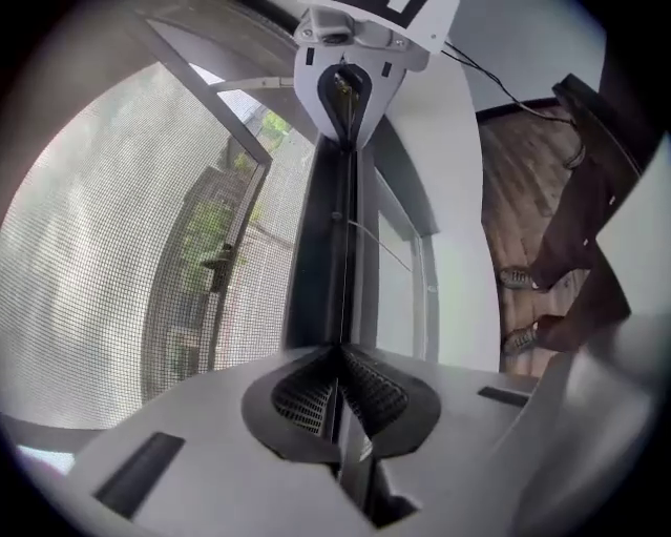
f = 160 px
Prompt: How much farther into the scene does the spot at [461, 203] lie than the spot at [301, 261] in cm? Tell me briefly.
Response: Around 48.8 cm deeper.

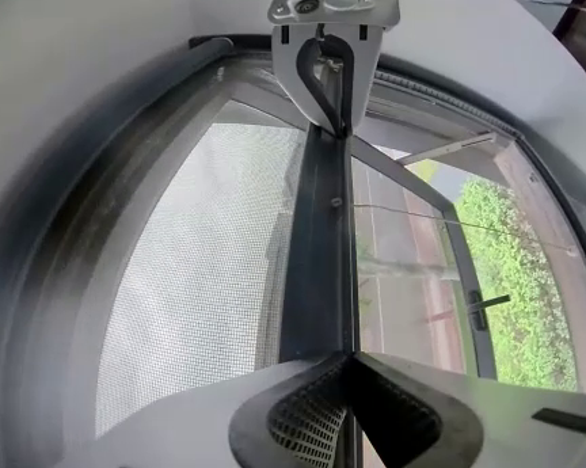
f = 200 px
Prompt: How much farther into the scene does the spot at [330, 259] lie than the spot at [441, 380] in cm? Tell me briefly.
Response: Around 7.3 cm deeper.

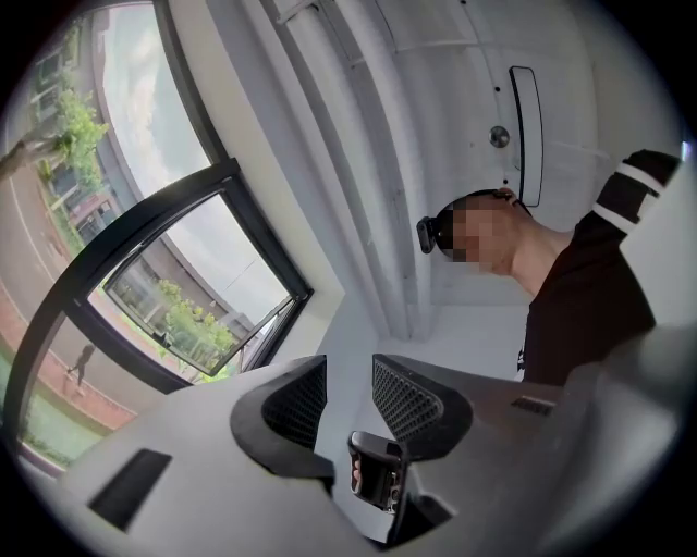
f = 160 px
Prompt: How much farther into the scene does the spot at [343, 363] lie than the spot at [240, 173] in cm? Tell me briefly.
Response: Around 38.0 cm deeper.

